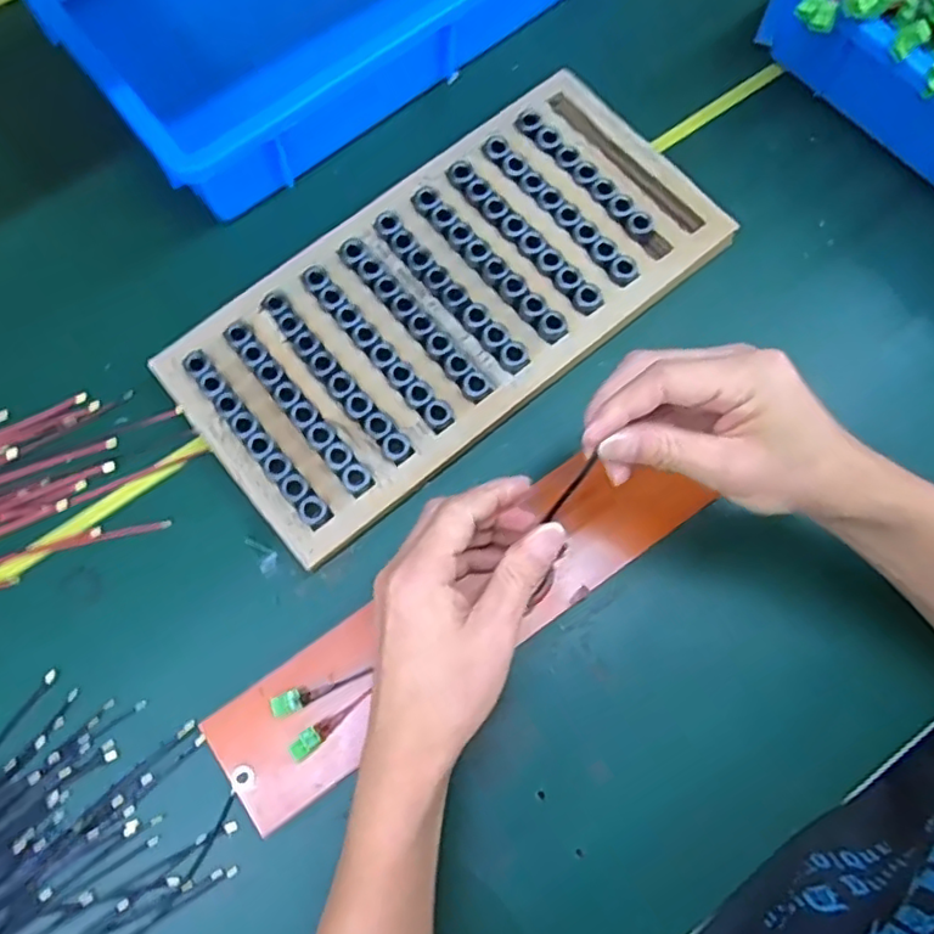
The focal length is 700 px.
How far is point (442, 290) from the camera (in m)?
0.45
